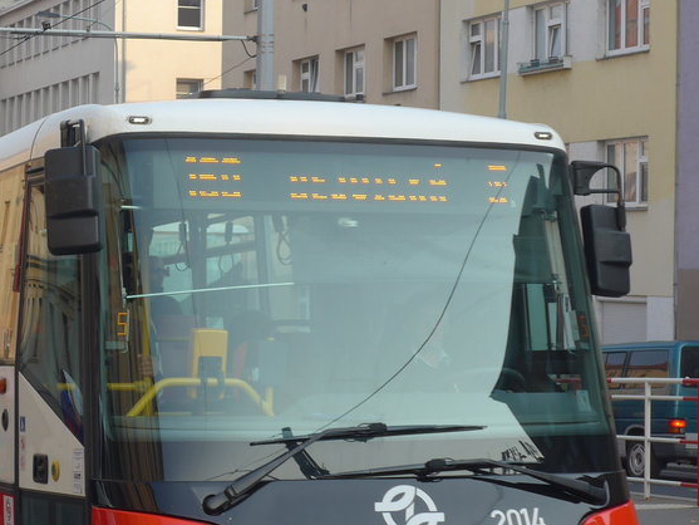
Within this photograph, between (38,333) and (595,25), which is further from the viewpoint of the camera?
(595,25)

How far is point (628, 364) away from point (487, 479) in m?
20.9

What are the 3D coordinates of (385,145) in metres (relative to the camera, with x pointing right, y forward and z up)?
(0.15, 8.10, 0.48)

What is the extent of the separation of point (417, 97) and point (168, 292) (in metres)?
39.4

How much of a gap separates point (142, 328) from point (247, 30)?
49.0 metres

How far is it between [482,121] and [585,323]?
986mm

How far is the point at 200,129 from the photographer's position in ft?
25.8

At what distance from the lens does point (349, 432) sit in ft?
24.3

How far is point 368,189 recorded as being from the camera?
26.0ft

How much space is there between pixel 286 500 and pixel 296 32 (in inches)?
1793

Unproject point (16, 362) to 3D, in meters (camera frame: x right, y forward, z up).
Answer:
(-1.47, 8.56, -0.44)

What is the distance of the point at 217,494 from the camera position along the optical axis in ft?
23.6

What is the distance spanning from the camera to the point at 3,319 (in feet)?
29.0

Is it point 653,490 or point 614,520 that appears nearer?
point 614,520

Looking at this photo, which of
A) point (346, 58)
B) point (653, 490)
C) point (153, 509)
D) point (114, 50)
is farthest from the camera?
point (114, 50)

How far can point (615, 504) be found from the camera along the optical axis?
779 cm

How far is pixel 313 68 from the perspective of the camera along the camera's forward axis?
5181cm

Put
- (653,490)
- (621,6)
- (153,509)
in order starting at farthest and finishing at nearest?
(621,6)
(653,490)
(153,509)

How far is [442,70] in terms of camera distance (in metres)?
45.5

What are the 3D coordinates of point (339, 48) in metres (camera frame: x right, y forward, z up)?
(-0.26, 50.17, 5.48)

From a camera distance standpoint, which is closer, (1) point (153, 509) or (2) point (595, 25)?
(1) point (153, 509)

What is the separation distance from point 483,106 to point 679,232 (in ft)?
25.5

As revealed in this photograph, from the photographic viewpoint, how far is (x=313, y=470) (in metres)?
7.32
